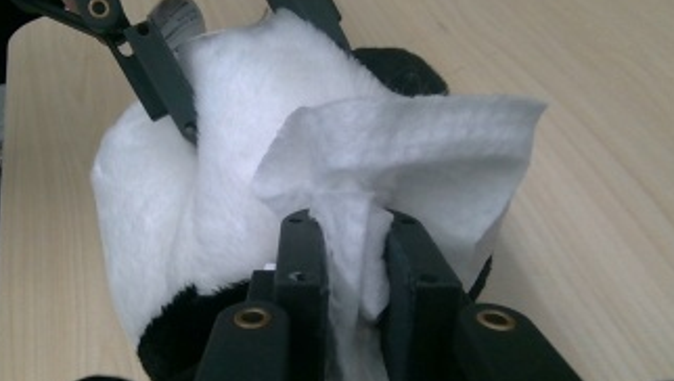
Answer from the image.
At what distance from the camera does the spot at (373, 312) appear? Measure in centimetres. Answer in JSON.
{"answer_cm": 8.8}
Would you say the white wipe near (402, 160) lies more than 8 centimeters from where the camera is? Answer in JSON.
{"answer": true}
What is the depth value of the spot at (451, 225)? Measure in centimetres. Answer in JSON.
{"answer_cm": 11.9}
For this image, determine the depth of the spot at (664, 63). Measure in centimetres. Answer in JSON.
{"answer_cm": 29.3}
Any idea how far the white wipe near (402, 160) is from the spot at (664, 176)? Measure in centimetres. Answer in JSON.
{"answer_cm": 21.7}
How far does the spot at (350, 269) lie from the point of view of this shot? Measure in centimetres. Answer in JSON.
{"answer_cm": 8.9}
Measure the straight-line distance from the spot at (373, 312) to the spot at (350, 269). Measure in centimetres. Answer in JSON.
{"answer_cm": 0.9}
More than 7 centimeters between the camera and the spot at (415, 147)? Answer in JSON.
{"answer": true}
